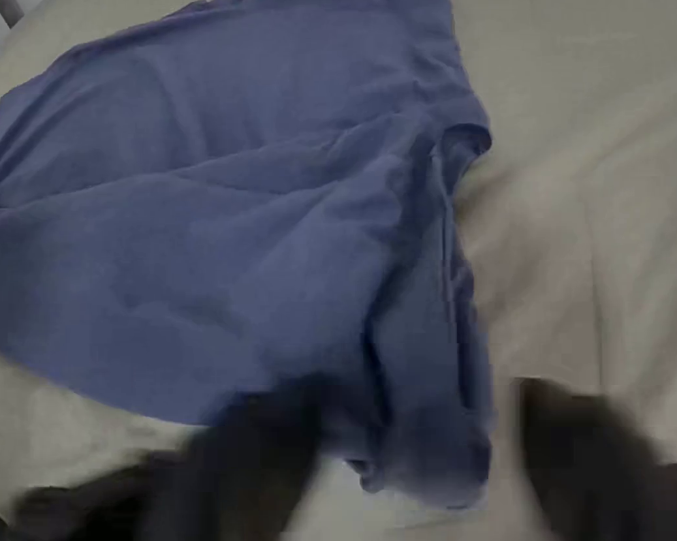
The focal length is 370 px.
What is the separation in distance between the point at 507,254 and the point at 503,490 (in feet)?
0.333

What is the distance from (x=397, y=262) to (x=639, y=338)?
118 mm

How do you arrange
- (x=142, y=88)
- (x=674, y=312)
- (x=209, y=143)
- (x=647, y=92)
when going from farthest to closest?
(x=142, y=88) > (x=209, y=143) > (x=647, y=92) > (x=674, y=312)

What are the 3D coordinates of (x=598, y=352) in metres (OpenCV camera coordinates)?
(0.106, 0.038, 0.127)

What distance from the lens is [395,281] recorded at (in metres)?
0.172

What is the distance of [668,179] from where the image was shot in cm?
13.8

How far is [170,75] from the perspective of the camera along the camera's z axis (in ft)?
0.995

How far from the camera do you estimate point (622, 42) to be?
0.173 m

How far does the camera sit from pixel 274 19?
0.961ft

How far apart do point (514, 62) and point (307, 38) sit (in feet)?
0.573

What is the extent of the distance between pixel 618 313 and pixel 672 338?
30mm

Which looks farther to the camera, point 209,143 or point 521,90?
point 209,143

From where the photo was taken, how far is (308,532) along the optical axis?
0.135m

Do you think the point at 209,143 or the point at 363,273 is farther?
the point at 209,143

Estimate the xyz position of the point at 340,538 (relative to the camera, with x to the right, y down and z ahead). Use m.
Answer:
(-0.006, 0.111, 0.131)

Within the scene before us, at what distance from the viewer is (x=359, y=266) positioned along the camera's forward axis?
17.4 cm

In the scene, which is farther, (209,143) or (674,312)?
(209,143)

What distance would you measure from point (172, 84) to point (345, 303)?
27.0 cm

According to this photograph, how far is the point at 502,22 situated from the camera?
8.07 inches

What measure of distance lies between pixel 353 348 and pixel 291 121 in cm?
16.0

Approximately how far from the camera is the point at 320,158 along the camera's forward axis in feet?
0.697

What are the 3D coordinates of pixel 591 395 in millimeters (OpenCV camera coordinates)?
(97, 54, 120)

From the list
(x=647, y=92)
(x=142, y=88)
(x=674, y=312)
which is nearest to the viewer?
(x=674, y=312)
